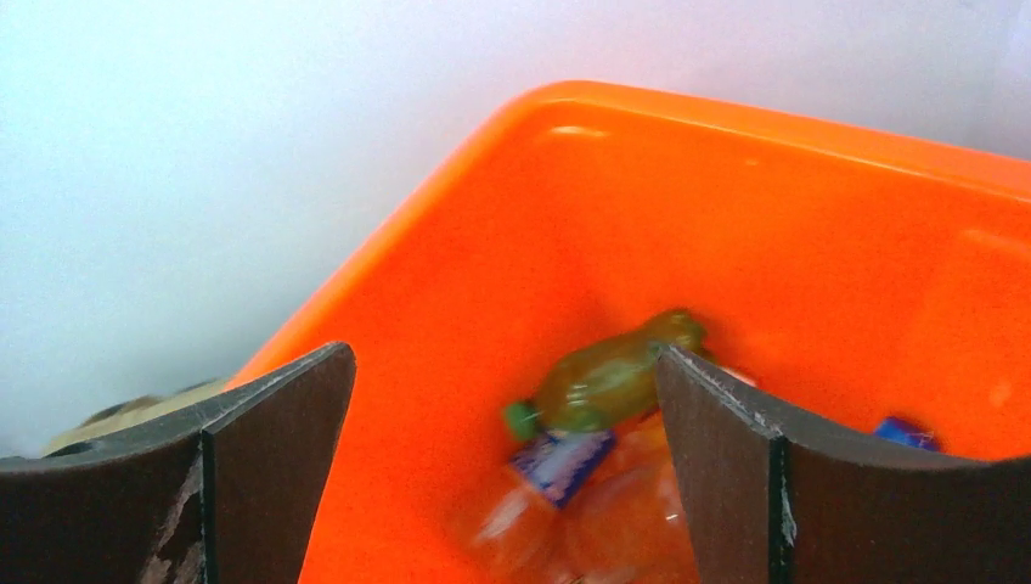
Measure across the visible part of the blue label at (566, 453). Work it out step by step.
Physical size ≈ 4.4 cm
Edge pixels: (544, 432), (588, 474)
Size in the image = √((588 - 544)² + (474 - 432)²) = 61 px
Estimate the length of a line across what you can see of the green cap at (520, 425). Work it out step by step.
Physical size ≈ 2.9 cm
Edge pixels: (520, 402), (520, 441)
Size in the image = 441 - 402 = 39 px
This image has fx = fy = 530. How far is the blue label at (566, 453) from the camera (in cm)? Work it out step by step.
Depth = focal length × physical size / size in the image = 530 × 4.4 / 61 = 38.2 cm
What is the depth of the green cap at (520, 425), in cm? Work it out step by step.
Depth = focal length × physical size / size in the image = 530 × 2.9 / 39 = 39.4 cm
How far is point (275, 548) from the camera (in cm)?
10.5
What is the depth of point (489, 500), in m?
0.398
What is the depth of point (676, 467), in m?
0.131
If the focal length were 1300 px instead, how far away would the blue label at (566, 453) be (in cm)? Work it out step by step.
Depth = focal length × physical size / size in the image = 1300 × 4.4 / 61 = 93.8 cm
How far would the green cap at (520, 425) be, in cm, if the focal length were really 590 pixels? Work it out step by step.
Depth = focal length × physical size / size in the image = 590 × 2.9 / 39 = 43.9 cm
